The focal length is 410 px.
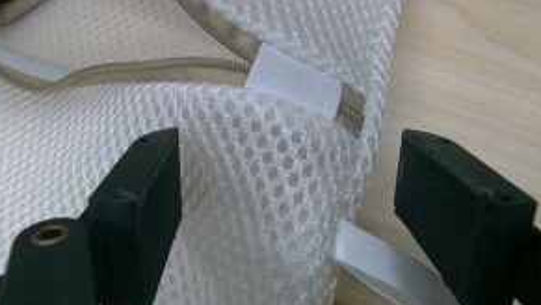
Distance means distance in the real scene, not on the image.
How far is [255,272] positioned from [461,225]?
4.7 centimetres

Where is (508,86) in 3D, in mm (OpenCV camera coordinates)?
(84, -23, 145)

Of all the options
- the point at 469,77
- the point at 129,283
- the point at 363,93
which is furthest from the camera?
the point at 469,77

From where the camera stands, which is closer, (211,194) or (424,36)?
(211,194)

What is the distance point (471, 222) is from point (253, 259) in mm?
48

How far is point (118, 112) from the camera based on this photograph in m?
0.136

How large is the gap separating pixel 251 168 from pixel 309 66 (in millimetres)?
39

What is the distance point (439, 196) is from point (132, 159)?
0.062 metres

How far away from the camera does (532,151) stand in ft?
0.447

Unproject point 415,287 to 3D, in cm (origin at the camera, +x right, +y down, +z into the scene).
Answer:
(3.0, 2.8, 8.7)

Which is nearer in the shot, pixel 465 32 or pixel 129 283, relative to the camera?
pixel 129 283

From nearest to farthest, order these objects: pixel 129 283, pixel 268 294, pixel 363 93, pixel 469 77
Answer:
pixel 129 283
pixel 268 294
pixel 363 93
pixel 469 77

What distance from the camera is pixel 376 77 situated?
12.1 cm

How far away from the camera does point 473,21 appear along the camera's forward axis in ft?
0.507

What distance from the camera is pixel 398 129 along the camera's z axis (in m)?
0.142

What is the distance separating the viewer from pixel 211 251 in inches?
4.00

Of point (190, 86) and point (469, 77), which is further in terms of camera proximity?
point (469, 77)

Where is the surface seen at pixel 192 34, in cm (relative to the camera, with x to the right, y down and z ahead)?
(-3.2, -4.9, 16.2)

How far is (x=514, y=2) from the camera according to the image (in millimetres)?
156

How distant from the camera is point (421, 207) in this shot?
8.9cm

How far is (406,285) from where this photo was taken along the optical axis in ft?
0.286

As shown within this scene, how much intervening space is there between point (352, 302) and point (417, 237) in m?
0.043
